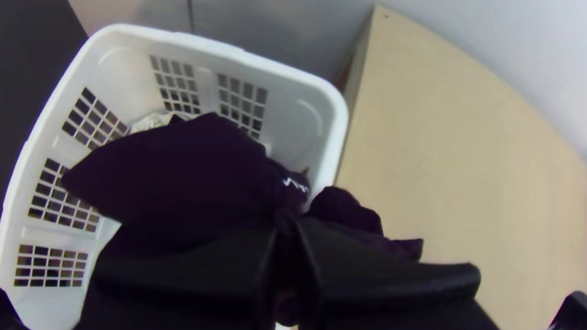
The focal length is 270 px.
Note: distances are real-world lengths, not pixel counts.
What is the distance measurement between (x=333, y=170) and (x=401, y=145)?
111 mm

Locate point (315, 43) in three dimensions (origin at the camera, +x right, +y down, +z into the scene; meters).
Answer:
(0.053, -0.283, 0.584)

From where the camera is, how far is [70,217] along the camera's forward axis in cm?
33.7

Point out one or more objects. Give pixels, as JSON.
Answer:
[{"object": "small white marking", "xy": [297, 185]}]

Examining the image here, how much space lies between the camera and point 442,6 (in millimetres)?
388

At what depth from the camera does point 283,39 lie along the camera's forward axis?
1.967 feet

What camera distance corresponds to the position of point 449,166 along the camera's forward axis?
347 mm

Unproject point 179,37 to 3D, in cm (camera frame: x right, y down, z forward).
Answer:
(-15.8, -17.7, 32.0)

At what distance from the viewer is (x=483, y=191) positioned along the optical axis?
349 mm

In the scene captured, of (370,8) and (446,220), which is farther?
(370,8)

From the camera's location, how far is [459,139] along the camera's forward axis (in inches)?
14.37

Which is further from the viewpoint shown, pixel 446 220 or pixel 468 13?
pixel 468 13

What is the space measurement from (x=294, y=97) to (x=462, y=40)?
0.397 m

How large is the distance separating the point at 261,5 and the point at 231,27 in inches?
4.83

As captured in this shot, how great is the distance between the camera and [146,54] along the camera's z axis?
0.343 m

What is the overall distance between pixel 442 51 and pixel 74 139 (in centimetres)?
65.7

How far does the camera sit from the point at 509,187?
36.4 centimetres

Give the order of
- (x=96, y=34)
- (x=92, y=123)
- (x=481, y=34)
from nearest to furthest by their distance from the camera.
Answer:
1. (x=96, y=34)
2. (x=92, y=123)
3. (x=481, y=34)
